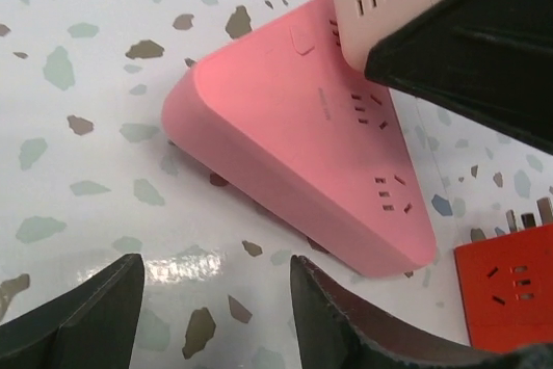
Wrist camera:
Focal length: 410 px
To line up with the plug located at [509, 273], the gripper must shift right.
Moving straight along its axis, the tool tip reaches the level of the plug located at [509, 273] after 0.7 inches.
